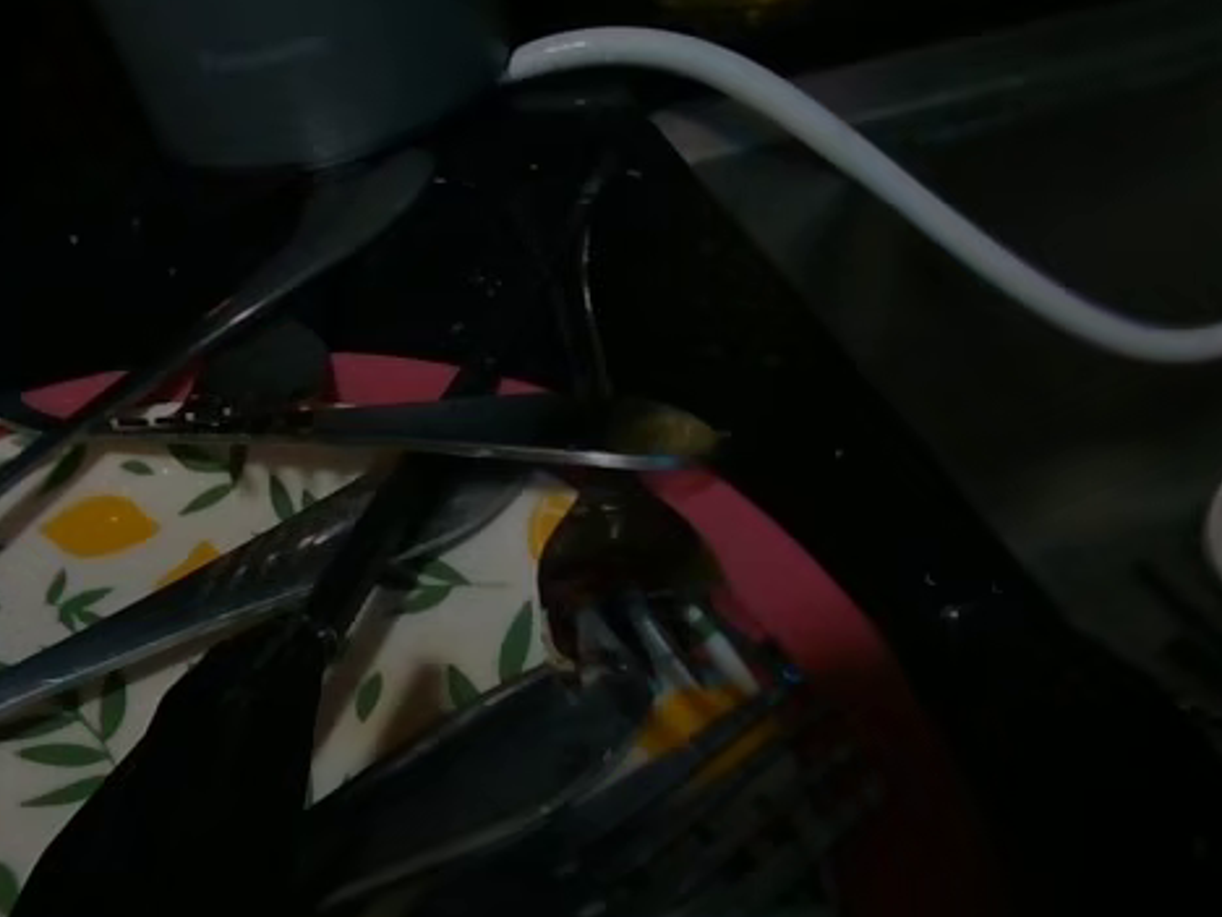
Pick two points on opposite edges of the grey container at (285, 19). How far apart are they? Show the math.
Real size ≈ 10.2 cm
Opposite edges: (103, 19), (500, 19)
Size in the image = 500 - 103 = 397 px
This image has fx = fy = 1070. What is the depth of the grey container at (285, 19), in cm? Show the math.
Distance from the camera = focal length * real size / size in the image = 1070 * 10.2 / 397 = 27.5 cm
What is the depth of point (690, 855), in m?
0.105
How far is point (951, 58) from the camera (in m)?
0.319
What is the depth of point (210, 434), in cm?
15.6
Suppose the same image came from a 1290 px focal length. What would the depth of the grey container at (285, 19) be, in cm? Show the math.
Distance from the camera = focal length * real size / size in the image = 1290 * 10.2 / 397 = 33.1 cm
